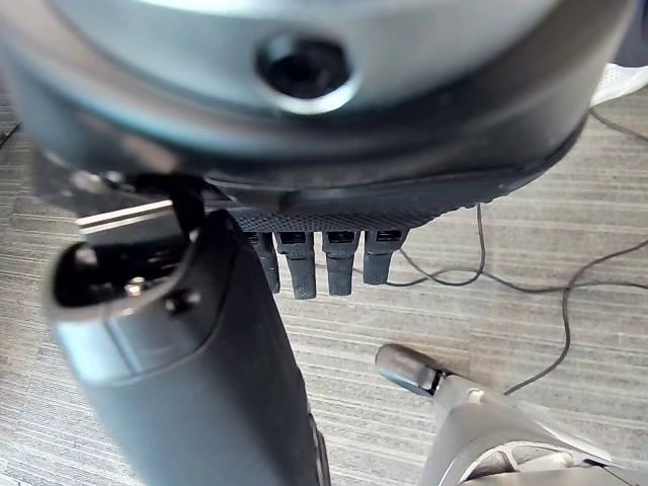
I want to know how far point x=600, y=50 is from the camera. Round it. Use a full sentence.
Point x=600, y=50 is at a depth of 5 cm.

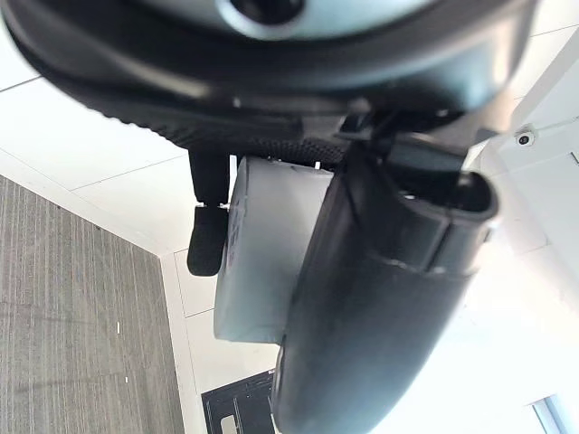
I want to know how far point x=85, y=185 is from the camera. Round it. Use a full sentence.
Point x=85, y=185 is at a depth of 106 cm.

